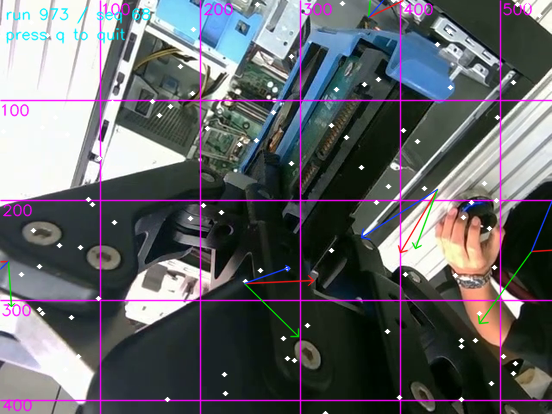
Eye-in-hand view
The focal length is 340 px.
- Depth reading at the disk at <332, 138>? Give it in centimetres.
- 11.6 centimeters
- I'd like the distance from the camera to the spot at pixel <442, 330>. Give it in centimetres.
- 10.1 centimeters
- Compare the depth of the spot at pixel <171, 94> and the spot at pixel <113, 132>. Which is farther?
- the spot at pixel <171, 94>
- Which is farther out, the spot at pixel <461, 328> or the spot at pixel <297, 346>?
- the spot at pixel <461, 328>
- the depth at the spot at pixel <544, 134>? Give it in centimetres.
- 53.3 centimeters
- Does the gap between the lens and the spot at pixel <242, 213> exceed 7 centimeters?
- yes
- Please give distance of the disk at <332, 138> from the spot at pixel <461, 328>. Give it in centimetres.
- 7.1 centimeters
